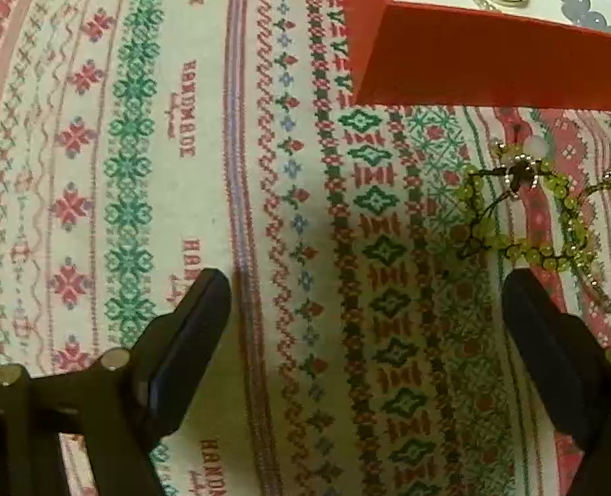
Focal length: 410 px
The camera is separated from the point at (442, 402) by 13.1 cm.
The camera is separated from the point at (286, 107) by 14.5 cm.
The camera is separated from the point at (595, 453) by 4.9 cm.
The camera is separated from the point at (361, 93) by 14.3 cm.
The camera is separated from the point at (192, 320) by 9.5 cm.
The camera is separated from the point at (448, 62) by 12.2 cm.
